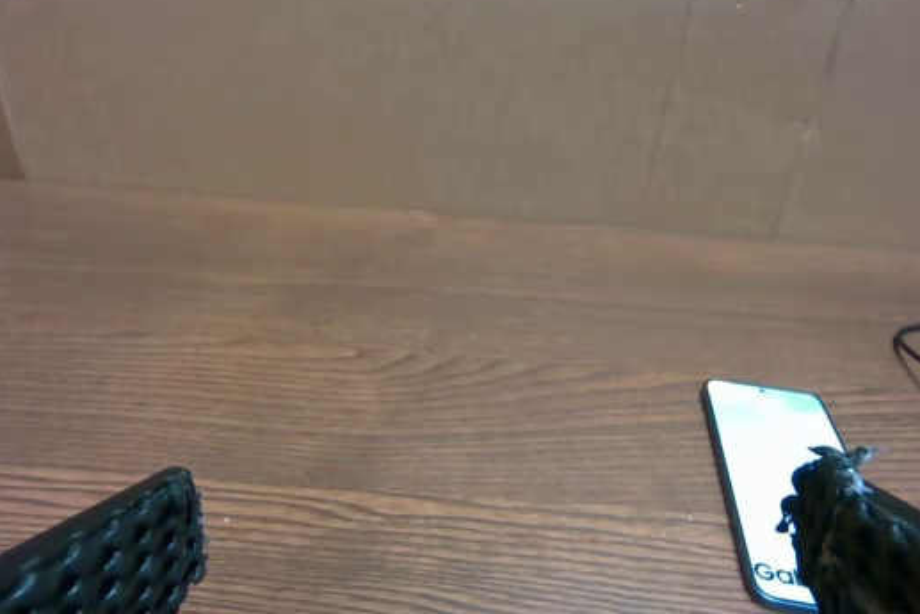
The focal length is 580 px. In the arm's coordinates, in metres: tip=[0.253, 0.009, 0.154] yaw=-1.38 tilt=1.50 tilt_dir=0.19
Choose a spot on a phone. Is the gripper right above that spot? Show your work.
Phone: at (767, 420)
Where the gripper would land: below the image
Gap right in the image ≈ 0.191 m
Gap up in the image ≈ 0.205 m
Image right, in the arm's axes = (cos(yaw), sin(yaw)) = (cos(-1.38), sin(-1.38)) = (0.190, -0.982)
Image up, in the arm's axes = (-sin(yaw), cos(yaw)) = (0.982, 0.190)
Move = gap right × image right + gap up × image up = 0.191 × (0.190, -0.982) + 0.205 × (0.982, 0.190) = (0.238, -0.149) m
Goal = tip + move = (0.253, 0.009) + (0.238, -0.149) = (0.491, -0.140) m
Distance to move = √(0.238² + (-0.149)²) = 0.281 m
Lined up (within 0.02 m)? 0.281 ≥ 0.02, so no
